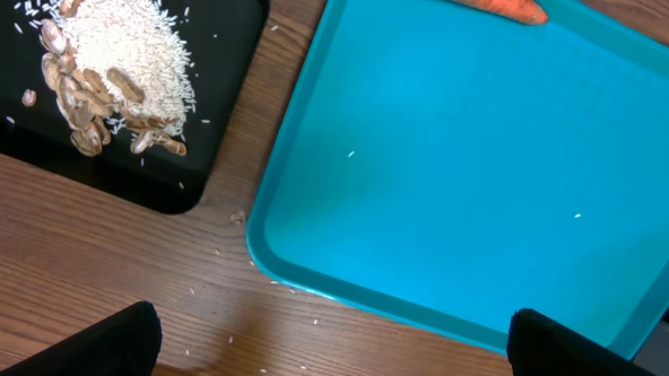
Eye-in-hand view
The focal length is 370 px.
Can you tell how far the black tray @ column 216, row 123 is from the camera?
Approx. 299 mm
Figure out whether the spot at pixel column 599, row 117 or the spot at pixel column 617, row 340 is nearer the camera.
The spot at pixel column 599, row 117
depth of the spot at pixel column 653, row 81
Approx. 312 mm
For the log: distance between the black tray @ column 216, row 123 and the spot at pixel column 649, row 111?
Approx. 373 mm
Find the distance between the spot at pixel column 469, row 149 and the camera.
Approx. 318 mm
In this picture, how far from the camera is the spot at pixel column 651, row 79?
Approx. 311 mm
